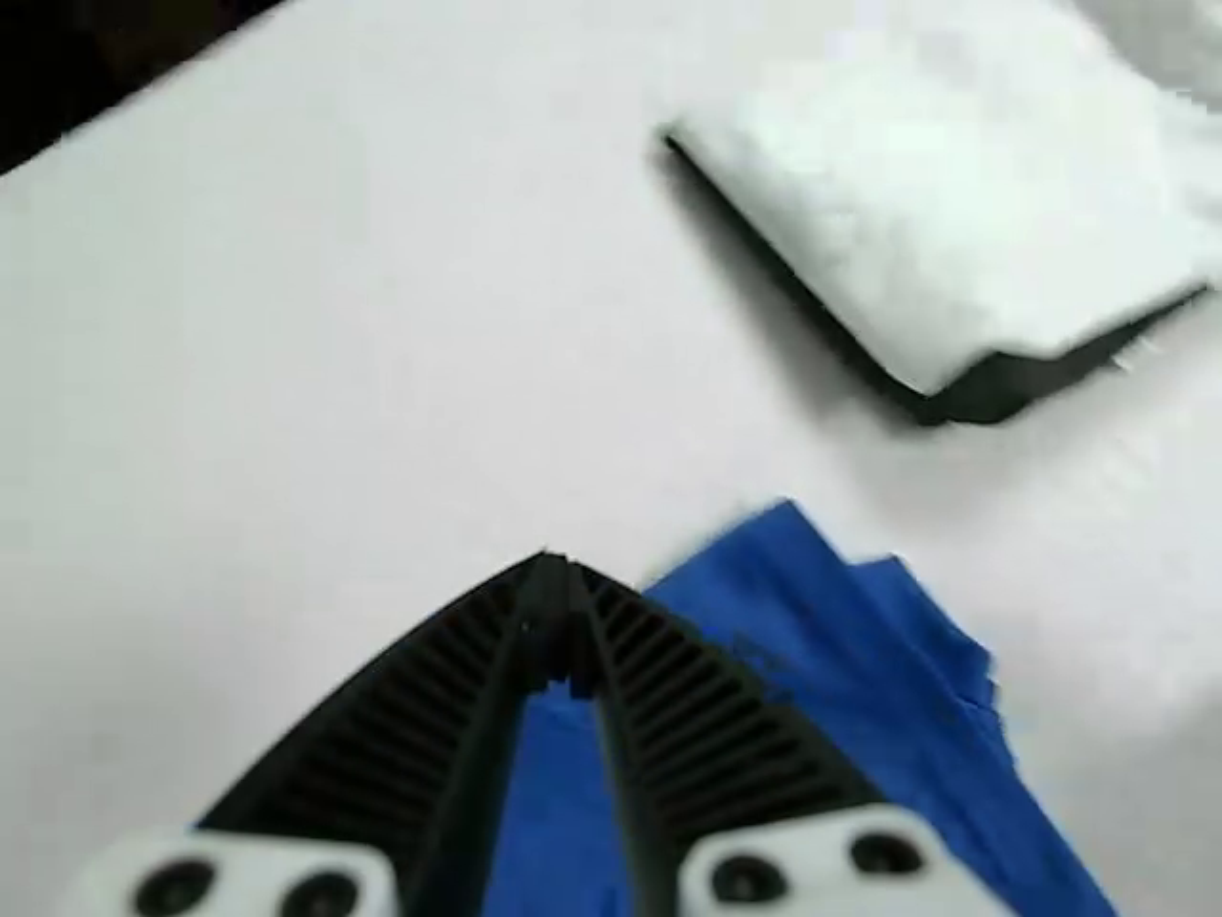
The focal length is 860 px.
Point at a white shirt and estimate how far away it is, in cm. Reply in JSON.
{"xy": [955, 172], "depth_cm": 27.1}
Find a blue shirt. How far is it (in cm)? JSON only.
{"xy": [862, 709], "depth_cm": 27.1}
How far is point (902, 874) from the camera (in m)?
0.08
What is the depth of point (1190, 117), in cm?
27.5
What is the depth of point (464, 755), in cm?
9.0
